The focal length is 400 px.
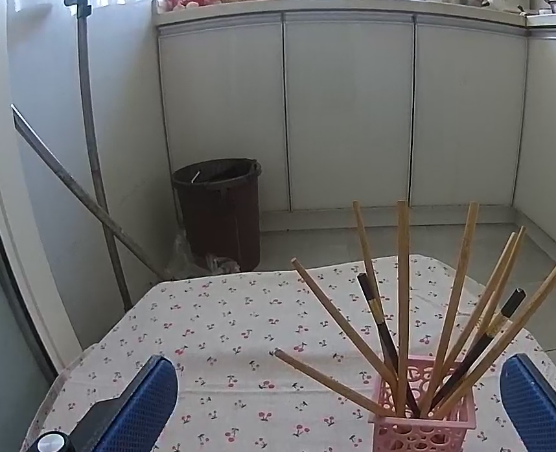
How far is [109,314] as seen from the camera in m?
0.862

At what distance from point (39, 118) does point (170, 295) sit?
399mm

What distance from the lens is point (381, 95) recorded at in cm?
118.4

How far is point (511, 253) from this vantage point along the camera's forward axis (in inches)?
10.69

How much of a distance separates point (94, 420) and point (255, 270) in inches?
44.64

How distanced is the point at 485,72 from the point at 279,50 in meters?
0.669

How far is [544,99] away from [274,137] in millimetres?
880

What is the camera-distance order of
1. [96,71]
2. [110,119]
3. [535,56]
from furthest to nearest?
[535,56], [110,119], [96,71]

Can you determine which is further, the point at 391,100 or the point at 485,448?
the point at 391,100

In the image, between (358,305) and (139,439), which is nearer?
(139,439)

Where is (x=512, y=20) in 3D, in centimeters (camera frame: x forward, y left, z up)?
(101.8, -73.0, 69.4)

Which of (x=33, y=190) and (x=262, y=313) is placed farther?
(x=33, y=190)

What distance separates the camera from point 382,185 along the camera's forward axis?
1312mm

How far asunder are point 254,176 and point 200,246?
0.817ft

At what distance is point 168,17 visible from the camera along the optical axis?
1115 mm

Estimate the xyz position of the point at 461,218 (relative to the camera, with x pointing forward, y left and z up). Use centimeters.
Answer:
(134.7, -66.1, 3.2)

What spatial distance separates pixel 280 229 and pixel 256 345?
93.3cm

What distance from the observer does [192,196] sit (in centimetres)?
106.6

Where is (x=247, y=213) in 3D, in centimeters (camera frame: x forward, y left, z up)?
(111.8, 8.6, 3.6)

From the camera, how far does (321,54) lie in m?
1.147

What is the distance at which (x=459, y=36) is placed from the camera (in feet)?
3.539

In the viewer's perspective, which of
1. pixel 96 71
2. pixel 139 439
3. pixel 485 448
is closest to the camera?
pixel 139 439

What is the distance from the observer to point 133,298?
3.218 ft
